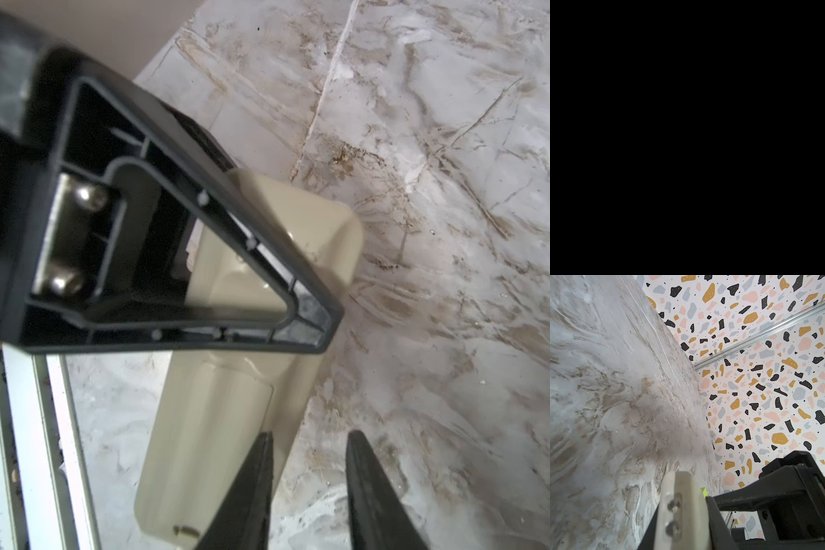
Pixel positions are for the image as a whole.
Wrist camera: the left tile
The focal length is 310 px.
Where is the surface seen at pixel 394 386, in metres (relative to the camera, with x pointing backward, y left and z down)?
(-0.202, -0.082, 0.070)

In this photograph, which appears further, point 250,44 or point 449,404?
point 250,44

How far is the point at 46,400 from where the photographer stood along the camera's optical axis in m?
0.241

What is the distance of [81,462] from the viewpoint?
0.739 ft

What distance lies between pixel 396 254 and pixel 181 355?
0.568 feet

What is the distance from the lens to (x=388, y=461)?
19.3 centimetres

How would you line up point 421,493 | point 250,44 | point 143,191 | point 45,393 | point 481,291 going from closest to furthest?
point 143,191, point 421,493, point 481,291, point 45,393, point 250,44

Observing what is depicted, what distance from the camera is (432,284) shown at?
21.3 cm

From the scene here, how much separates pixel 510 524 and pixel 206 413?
20.7 cm

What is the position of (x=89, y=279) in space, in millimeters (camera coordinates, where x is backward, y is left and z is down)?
(-85, 47, 1)

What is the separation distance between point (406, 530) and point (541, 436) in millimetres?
197

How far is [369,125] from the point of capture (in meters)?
0.249

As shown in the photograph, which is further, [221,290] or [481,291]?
[481,291]

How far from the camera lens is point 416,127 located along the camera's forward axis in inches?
9.53

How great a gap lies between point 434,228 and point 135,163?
0.213m

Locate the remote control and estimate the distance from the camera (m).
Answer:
[220, 429], 0.100 m

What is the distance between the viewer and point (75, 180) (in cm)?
7.3

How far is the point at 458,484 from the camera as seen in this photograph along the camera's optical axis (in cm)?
18.3
